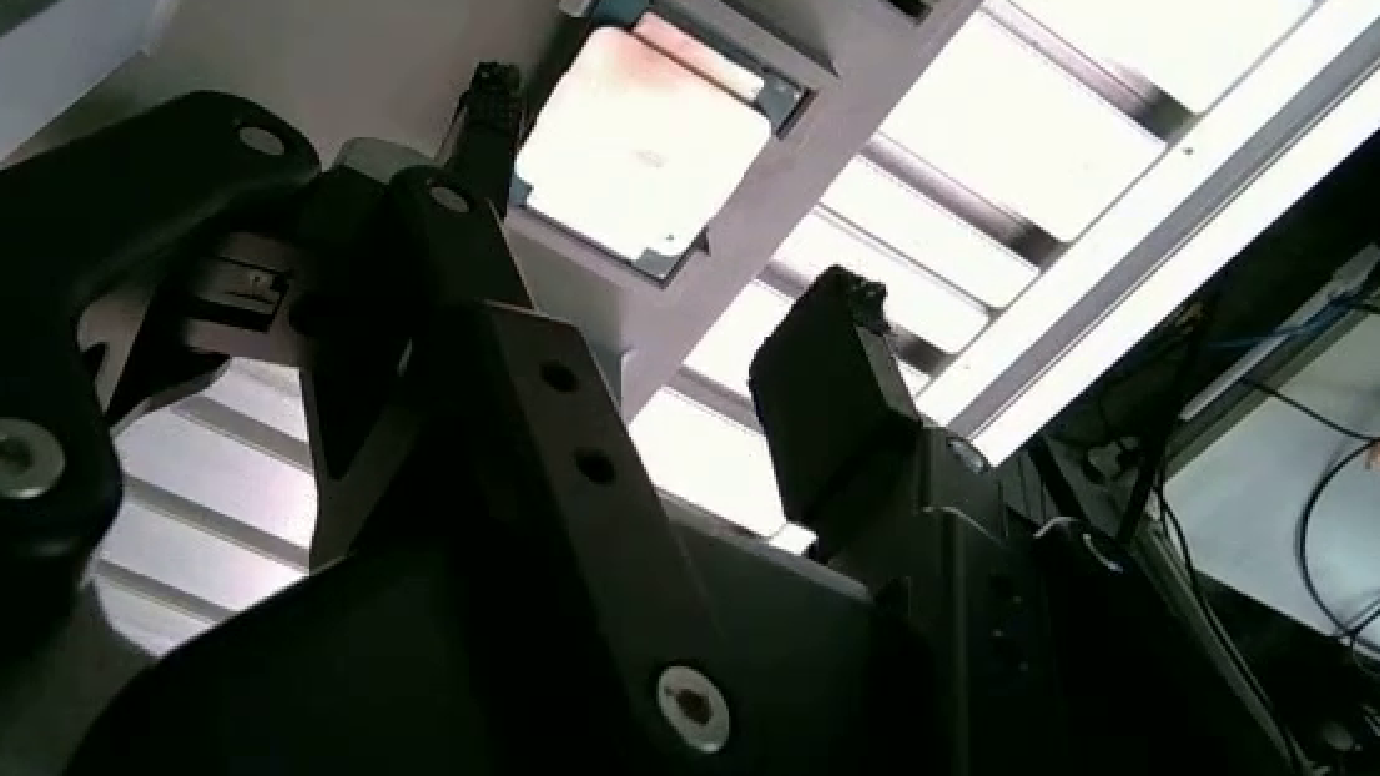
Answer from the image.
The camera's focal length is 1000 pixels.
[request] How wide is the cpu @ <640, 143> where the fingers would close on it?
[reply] 1.7 inches
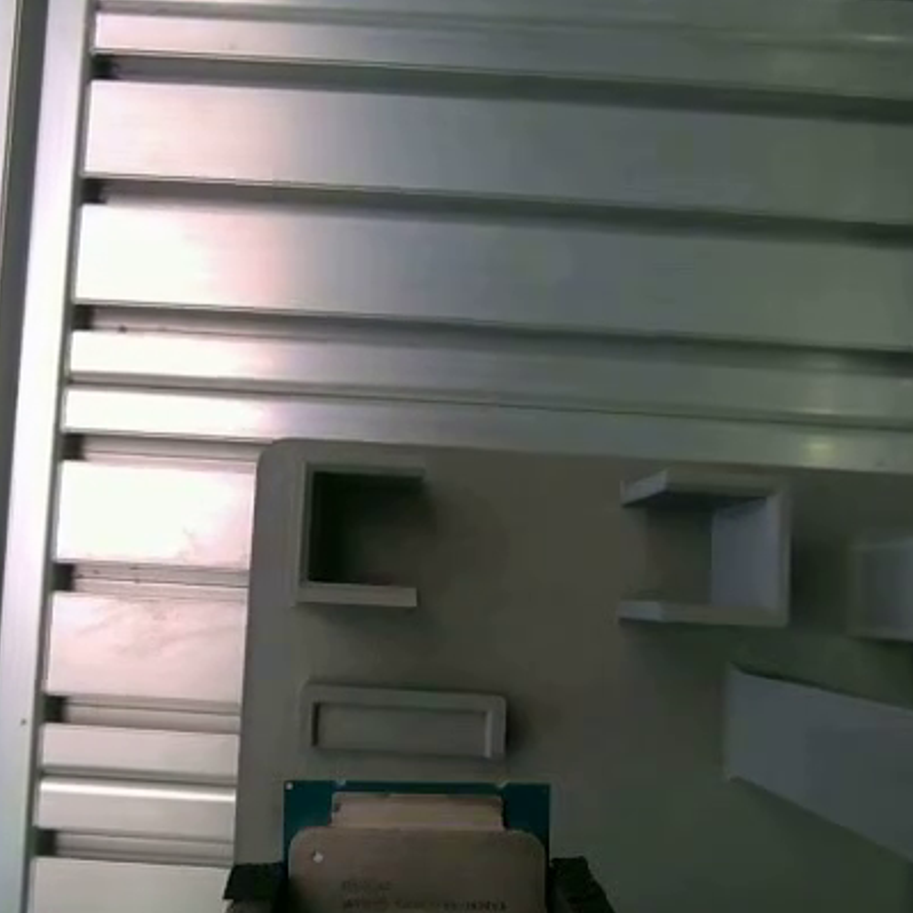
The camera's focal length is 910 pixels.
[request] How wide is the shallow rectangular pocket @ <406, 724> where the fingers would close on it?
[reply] 0.7 inches
